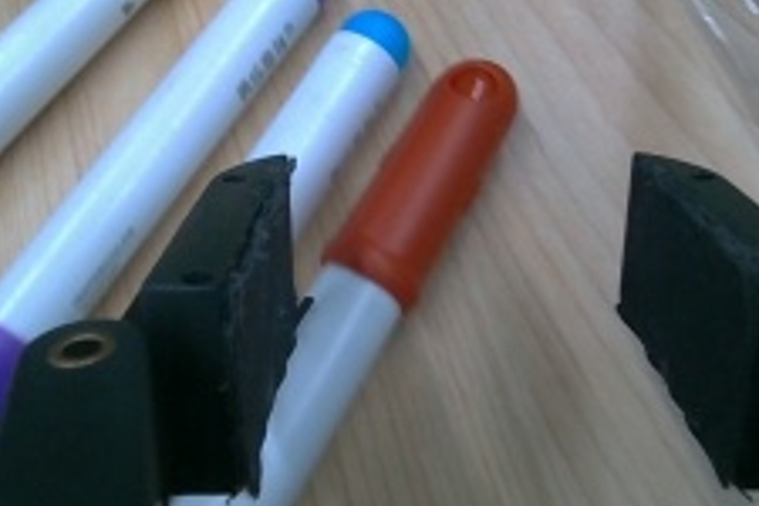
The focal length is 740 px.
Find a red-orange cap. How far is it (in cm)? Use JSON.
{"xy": [419, 193], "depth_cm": 11.9}
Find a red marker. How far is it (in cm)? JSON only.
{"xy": [379, 254], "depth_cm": 11.4}
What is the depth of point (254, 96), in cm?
14.0
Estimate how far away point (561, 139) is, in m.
0.139
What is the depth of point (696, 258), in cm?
7.8
